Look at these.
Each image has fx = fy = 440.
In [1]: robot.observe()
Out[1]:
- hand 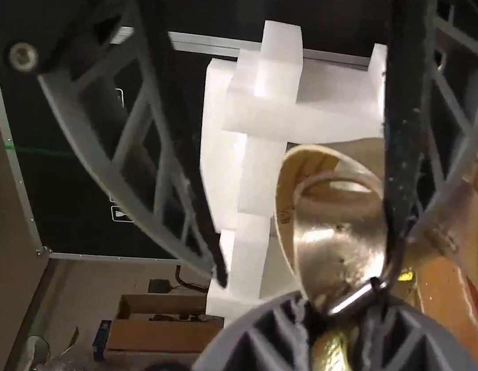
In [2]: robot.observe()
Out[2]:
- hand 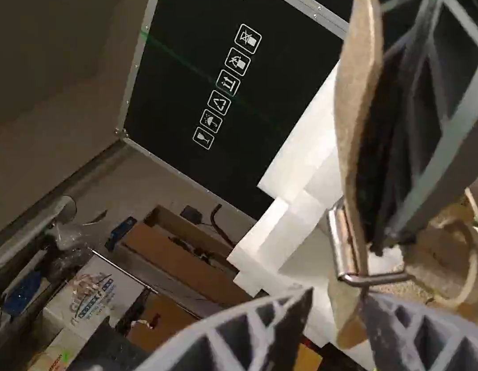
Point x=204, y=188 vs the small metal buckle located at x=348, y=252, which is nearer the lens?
The small metal buckle located at x=348, y=252

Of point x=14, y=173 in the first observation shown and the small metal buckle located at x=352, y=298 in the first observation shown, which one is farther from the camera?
Point x=14, y=173 in the first observation shown

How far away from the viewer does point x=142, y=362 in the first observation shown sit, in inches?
108.2 inches

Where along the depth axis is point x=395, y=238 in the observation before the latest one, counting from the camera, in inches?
4.2 inches

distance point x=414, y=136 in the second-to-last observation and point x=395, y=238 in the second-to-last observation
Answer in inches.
1.1 inches

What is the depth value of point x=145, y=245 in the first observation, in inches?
63.1 inches

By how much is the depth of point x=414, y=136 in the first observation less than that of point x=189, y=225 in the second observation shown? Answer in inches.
126.3 inches

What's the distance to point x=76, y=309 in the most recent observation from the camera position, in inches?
87.8 inches

